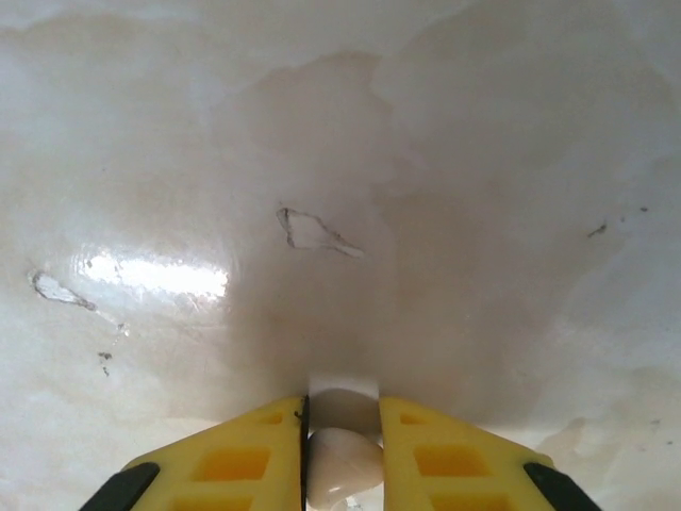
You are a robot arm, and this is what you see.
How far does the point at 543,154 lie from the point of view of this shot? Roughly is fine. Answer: about 3 inches
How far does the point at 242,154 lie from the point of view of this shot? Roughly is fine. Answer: about 3 inches
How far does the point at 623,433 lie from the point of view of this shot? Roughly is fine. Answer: about 4 inches
